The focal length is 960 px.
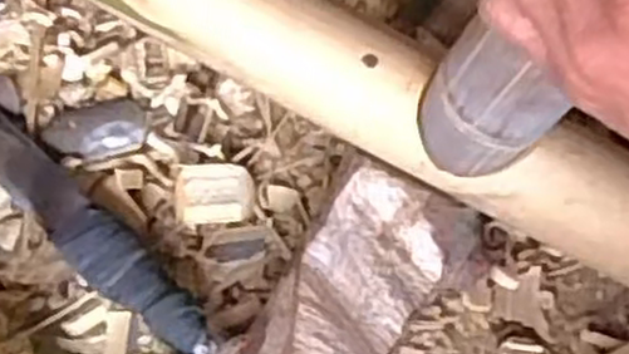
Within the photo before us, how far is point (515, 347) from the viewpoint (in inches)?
21.01

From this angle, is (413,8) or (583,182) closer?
(583,182)

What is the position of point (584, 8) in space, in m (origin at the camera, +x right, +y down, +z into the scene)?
(0.076, -0.048, 0.276)

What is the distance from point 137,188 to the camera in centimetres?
56.4

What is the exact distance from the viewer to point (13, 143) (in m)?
0.557

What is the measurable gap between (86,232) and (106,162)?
52mm

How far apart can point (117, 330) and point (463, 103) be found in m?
0.240

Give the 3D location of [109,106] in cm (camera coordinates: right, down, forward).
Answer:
(-12.4, -4.3, 57.8)

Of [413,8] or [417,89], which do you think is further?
[413,8]

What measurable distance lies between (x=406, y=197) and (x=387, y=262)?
36 millimetres

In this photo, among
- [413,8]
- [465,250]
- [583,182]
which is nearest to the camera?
[583,182]

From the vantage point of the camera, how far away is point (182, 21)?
1.618 ft

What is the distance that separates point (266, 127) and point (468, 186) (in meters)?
0.145

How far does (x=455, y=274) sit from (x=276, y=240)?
0.104 metres

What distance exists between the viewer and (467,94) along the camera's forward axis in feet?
1.358

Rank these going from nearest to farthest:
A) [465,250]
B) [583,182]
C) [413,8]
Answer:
1. [583,182]
2. [465,250]
3. [413,8]

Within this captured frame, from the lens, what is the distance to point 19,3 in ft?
1.948

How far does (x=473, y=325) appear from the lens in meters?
0.543

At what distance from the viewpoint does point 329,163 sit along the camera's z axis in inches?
22.66

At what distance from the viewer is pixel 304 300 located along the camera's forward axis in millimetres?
488

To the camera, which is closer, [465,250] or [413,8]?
[465,250]

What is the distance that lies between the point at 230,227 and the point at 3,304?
13.7 centimetres

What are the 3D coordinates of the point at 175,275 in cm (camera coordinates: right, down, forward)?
(-7.9, 5.6, 54.3)
